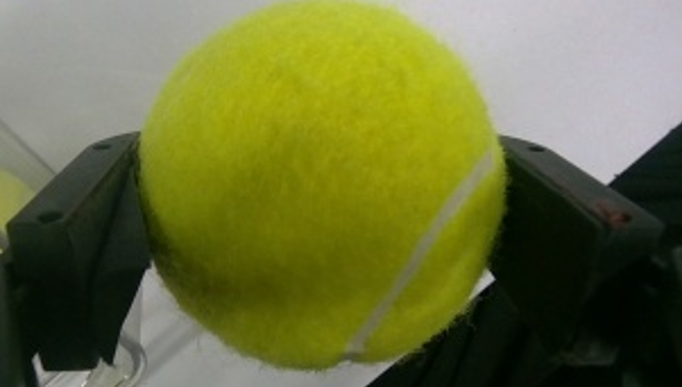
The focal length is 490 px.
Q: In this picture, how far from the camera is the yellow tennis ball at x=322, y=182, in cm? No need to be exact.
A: Approximately 6cm
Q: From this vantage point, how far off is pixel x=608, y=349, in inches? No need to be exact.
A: Approximately 3in
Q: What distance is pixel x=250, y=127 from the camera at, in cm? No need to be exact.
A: Approximately 6cm
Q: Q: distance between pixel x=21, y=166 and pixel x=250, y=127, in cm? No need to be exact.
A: Approximately 15cm
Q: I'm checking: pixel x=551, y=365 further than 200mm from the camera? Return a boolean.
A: True
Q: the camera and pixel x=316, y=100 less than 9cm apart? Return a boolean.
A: True
